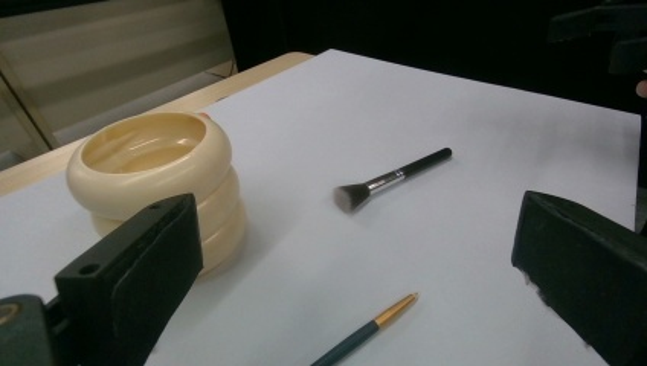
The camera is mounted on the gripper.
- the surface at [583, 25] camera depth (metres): 0.31
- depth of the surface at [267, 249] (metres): 0.27
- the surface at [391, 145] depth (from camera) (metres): 0.39
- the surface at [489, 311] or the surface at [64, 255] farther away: surface at [64, 255]
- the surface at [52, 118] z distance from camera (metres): 1.26
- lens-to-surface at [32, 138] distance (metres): 1.23
